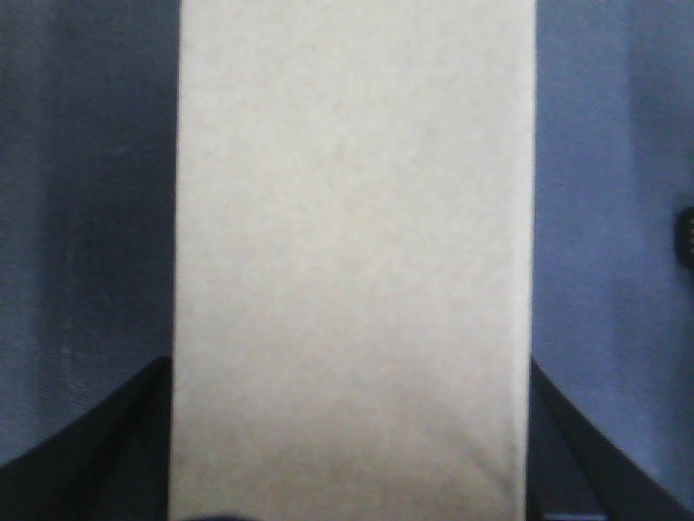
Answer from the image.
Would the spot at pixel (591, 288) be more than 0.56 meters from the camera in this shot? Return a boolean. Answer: False
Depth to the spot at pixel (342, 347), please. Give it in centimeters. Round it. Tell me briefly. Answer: From where the picture was taken, the spot at pixel (342, 347) is about 8 centimeters away.
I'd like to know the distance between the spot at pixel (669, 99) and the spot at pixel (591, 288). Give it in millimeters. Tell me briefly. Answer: From the spot at pixel (669, 99) to the spot at pixel (591, 288) it is 155 millimeters.
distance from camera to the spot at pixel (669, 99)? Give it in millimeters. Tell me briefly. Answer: The spot at pixel (669, 99) sits 376 millimeters from the camera.
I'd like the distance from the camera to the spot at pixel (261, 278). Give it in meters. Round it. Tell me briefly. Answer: From the lens, the spot at pixel (261, 278) is about 0.08 meters away.
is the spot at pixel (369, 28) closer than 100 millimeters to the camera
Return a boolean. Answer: True
